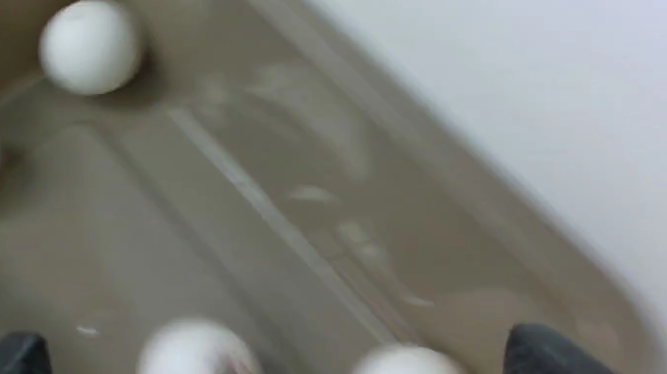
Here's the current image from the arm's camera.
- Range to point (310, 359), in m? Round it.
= 0.34
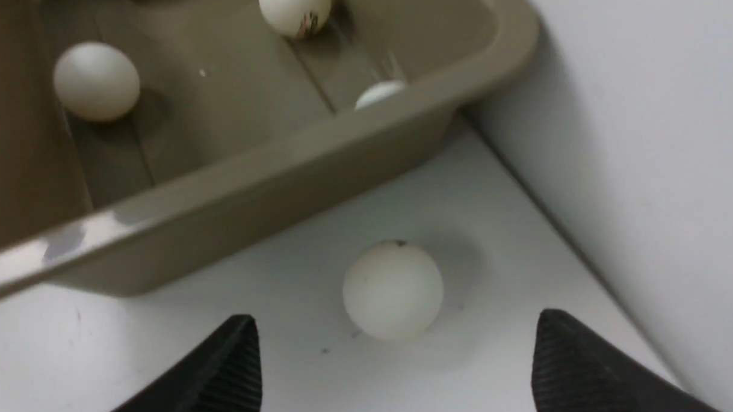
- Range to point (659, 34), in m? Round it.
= 0.16
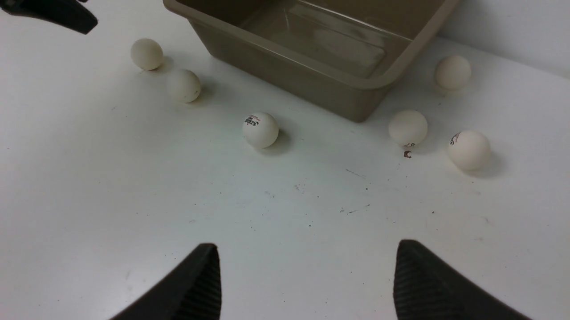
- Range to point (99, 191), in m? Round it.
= 0.44
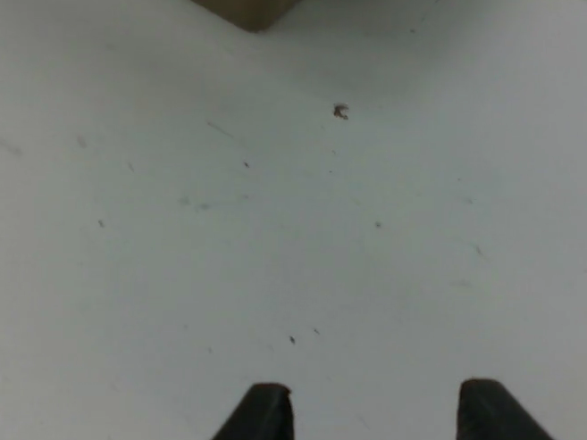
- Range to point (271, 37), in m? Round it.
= 0.44
